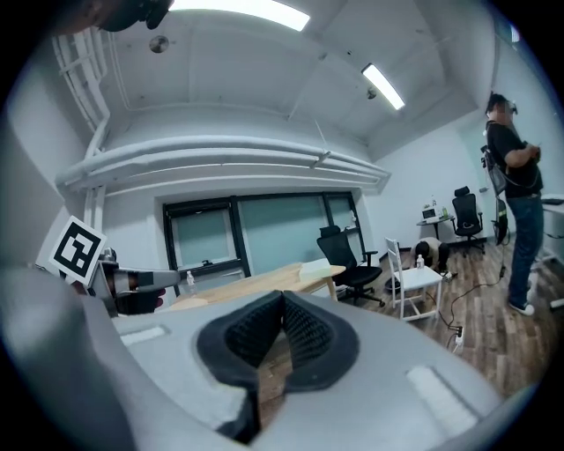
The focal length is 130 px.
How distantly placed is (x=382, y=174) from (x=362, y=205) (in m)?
1.057

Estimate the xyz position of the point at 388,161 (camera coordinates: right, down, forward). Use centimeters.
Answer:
(275.8, -168.0, 275.2)

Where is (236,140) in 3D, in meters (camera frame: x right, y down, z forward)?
(-0.424, -0.774, 1.050)

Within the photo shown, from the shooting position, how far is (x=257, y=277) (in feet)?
4.351

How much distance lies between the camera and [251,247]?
1.831m

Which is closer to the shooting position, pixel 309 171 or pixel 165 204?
pixel 165 204

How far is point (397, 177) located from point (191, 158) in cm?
412.0

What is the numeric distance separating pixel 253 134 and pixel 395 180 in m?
3.448

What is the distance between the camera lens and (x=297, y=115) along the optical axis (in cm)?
215.9

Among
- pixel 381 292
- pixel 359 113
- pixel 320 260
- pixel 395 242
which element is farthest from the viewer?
pixel 359 113

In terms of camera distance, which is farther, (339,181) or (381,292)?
(339,181)

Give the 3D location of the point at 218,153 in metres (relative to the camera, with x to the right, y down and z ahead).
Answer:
(-0.643, -0.709, 1.139)

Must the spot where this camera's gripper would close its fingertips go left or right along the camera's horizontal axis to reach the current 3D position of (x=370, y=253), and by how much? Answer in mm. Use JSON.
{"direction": "right", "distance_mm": 1153}

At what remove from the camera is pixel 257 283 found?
1.124 meters

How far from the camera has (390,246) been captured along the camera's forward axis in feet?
3.490

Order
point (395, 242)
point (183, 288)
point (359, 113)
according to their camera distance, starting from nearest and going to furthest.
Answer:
point (395, 242)
point (183, 288)
point (359, 113)

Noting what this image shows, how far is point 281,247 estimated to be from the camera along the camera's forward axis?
6.635 feet

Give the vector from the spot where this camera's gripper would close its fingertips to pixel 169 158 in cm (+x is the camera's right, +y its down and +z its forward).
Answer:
(-104.2, -67.6, 81.7)

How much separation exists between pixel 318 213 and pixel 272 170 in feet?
3.970

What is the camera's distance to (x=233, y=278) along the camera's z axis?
161.5cm

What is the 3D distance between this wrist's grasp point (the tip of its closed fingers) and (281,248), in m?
1.938

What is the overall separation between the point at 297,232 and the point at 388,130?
365.4 cm

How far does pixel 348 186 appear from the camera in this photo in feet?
8.276

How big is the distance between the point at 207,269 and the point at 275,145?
162.6 centimetres

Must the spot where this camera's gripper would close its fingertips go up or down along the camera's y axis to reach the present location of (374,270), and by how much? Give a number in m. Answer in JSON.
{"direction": "down", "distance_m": 0.497}

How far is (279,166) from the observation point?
1761 mm

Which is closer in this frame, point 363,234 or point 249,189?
point 249,189
